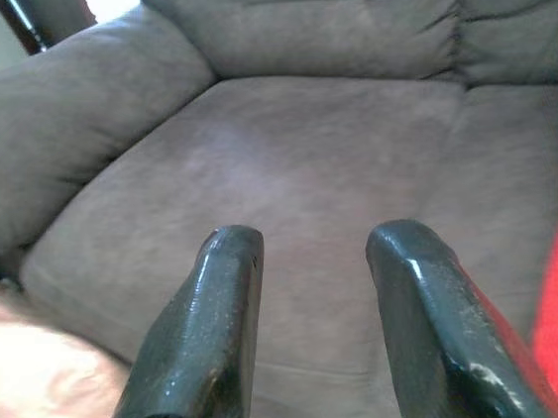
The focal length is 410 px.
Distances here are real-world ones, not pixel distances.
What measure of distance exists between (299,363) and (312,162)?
0.234 metres

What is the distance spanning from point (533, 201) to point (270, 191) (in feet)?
0.895

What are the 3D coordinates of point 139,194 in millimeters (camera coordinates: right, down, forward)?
(-186, -19, 541)

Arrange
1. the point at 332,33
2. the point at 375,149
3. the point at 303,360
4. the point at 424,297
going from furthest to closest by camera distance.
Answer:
the point at 332,33, the point at 375,149, the point at 303,360, the point at 424,297

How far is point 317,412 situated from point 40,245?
433mm

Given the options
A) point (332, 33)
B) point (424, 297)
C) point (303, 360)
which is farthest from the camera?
point (332, 33)

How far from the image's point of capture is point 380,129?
20.60 inches

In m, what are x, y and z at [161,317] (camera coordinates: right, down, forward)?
(-0.019, 0.018, 0.066)

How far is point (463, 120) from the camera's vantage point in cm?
52.3

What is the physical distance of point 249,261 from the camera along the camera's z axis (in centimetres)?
8.0

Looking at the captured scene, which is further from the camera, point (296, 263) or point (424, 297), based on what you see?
point (296, 263)

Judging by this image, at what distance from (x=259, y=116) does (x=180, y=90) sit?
0.236 metres

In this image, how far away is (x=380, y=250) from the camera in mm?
94

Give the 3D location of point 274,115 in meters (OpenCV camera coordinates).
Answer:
(-0.007, -0.140, 0.600)

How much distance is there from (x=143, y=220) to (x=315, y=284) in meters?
0.241

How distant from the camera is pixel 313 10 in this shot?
0.655 m

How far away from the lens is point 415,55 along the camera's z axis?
0.616m

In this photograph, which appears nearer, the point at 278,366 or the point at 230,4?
the point at 278,366

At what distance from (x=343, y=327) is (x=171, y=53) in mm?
635

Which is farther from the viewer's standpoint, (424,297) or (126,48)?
(126,48)

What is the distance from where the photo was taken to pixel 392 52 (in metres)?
0.624

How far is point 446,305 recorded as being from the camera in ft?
0.203

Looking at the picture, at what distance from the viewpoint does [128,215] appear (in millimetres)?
521
